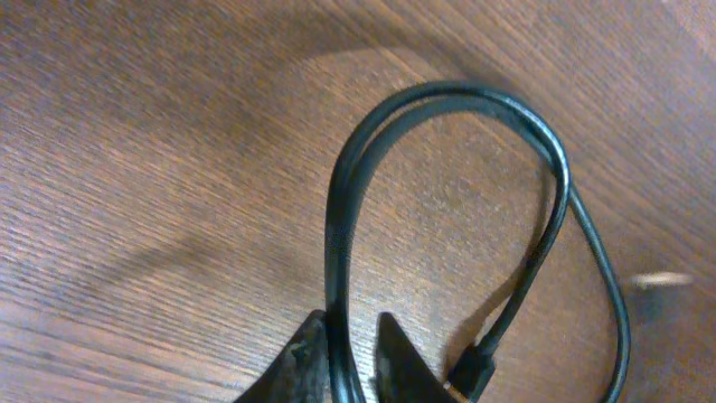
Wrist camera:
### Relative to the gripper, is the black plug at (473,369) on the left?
No.

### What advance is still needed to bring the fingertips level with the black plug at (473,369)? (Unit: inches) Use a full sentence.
Along the gripper's pointing direction, the black plug at (473,369) lies ahead of the fingertips by 1.8 in.

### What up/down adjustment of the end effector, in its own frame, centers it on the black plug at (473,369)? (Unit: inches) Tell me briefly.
Go 2.8 in down.

